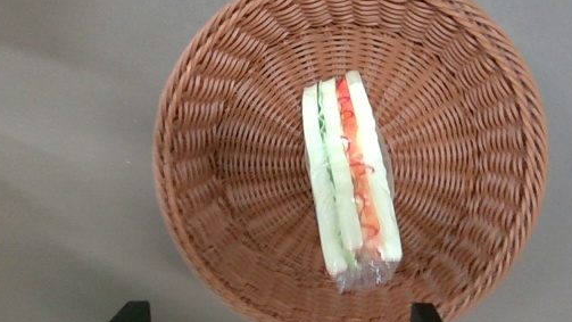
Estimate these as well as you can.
If a spotlight crossed the photo starting at the left edge, would it light the basket located at (x=462, y=116) after or before lighting the centre?
after
To get the basket located at (x=462, y=116) out of the picture by the shortest sideways route, do I slide it right or left?
right
